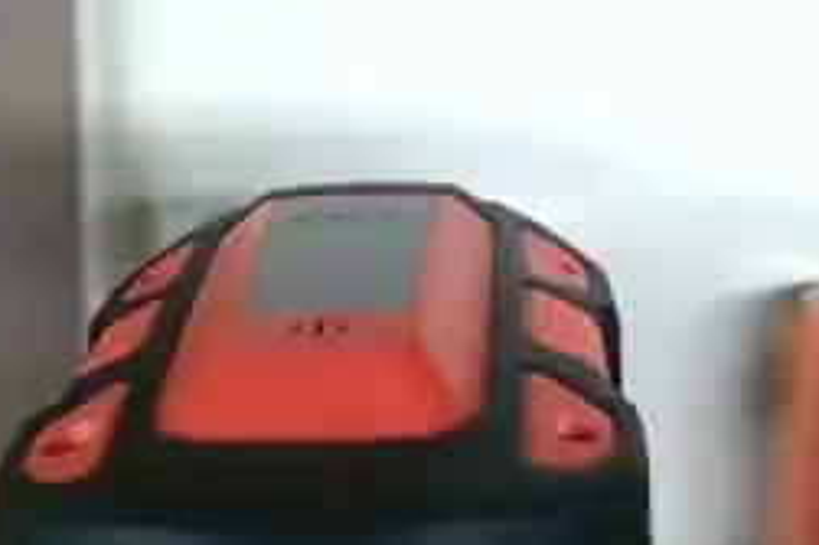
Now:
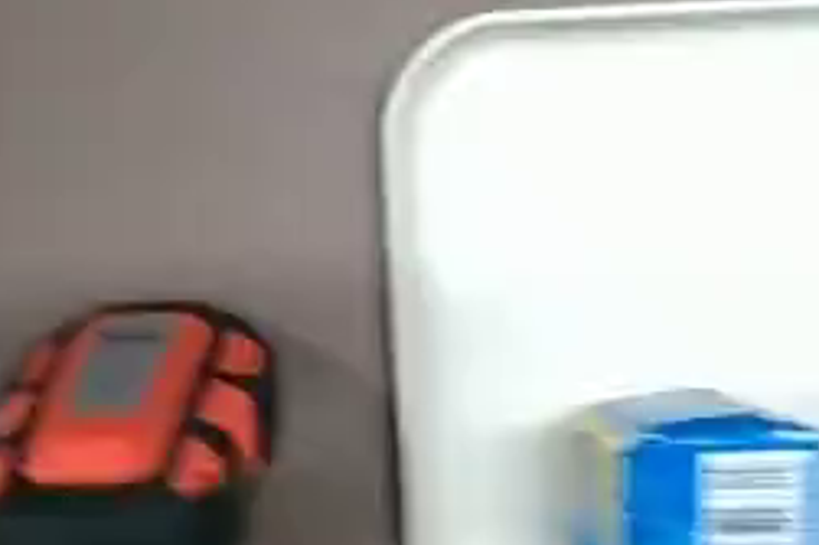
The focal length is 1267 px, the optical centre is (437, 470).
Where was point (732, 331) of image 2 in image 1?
[520, 166]
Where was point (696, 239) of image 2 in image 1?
[483, 42]
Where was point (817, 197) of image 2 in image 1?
[642, 2]
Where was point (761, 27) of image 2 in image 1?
out of view
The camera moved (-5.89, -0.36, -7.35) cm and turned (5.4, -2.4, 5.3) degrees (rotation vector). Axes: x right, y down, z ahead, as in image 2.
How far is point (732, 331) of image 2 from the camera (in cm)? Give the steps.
Match in image 1: (520, 166)
Lens distortion: small
Without the rotation = (520, 166) rotated by (-5.4, 2.4, -5.3) degrees = (549, 280)
Shift in x = 549 − 732 = -183 px
Pixels from centre = 549 − 437 = 112 px
Depth = (focal length × move right − pixels from centre × move ahead) ÷ shift = (1267 × (-5.89) − 112 × (-7.35)) ÷ (-183) = (-7462.63 − (-823.2)) ÷ (-183) = -6639.43 ÷ (-183) = 36.3 cm
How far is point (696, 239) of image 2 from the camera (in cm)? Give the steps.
Match in image 1: (483, 42)
Lens distortion: small
Without the rotation = (483, 42) rotated by (-5.4, 2.4, -5.3) degrees = (501, 166)
Shift in x = 501 − 696 = -195 px
Pixels from centre = 501 − 437 = 64 px
Depth = (focal length × move right − pixels from centre × move ahead) ÷ shift = (1267 × (-5.89) − 64 × (-7.35)) ÷ (-195) = (-7462.63 − (-470.4)) ÷ (-195) = -6992.23 ÷ (-195) = 35.9 cm
